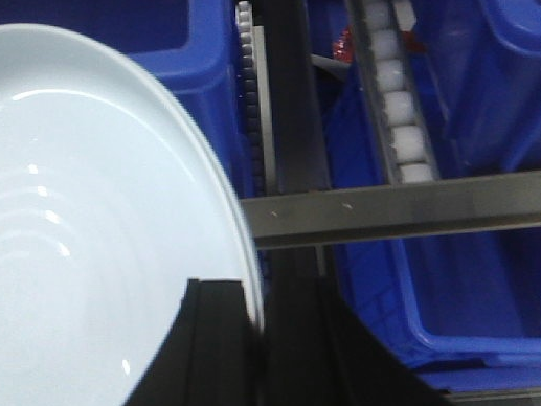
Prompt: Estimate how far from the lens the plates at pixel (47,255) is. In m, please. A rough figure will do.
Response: 0.15 metres

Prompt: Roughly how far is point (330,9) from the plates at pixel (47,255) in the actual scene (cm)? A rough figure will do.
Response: 122 centimetres

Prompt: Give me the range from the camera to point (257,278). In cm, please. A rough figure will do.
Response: 11 centimetres

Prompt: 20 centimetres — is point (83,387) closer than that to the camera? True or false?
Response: true

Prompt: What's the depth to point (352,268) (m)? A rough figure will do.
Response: 0.76 metres

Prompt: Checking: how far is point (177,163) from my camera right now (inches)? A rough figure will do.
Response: 5 inches

